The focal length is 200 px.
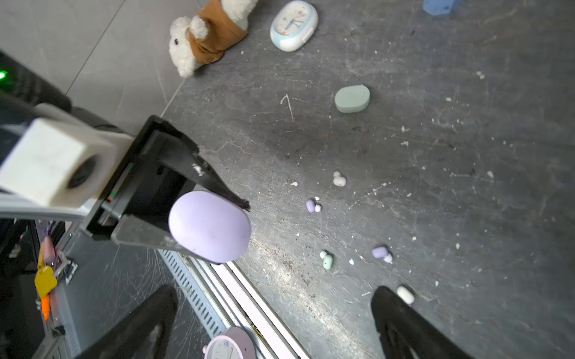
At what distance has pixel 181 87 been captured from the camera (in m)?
0.612

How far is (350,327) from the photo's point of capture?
30.7 centimetres

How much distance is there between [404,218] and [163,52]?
749mm

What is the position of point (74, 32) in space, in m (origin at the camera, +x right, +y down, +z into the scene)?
(-0.468, -0.325, 0.470)

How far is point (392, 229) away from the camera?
315 mm

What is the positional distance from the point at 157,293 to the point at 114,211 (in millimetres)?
98

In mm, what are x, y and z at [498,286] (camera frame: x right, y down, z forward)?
(284, 126, 255)

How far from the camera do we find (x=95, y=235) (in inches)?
6.01

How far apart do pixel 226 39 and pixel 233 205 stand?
0.516m

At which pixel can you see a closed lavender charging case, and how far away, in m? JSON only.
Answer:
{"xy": [210, 225], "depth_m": 0.144}

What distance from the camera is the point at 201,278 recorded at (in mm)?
430

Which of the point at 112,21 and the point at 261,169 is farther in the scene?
the point at 112,21

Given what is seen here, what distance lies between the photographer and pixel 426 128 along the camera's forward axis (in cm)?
32.6

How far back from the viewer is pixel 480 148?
0.293 m

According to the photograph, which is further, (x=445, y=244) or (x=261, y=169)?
(x=261, y=169)

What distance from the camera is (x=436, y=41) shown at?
350 millimetres

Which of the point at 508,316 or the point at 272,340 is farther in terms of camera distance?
the point at 272,340

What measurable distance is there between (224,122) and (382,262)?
0.438 m
